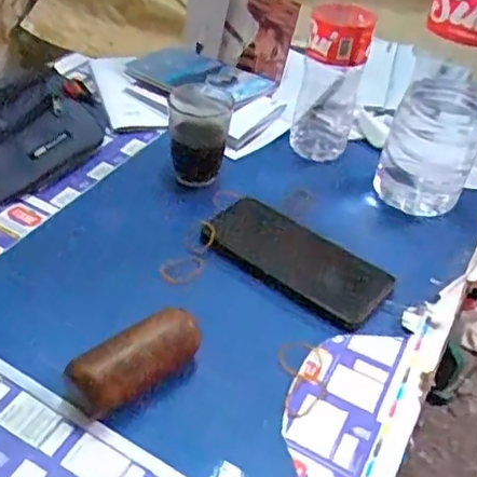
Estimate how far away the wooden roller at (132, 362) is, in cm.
45.0
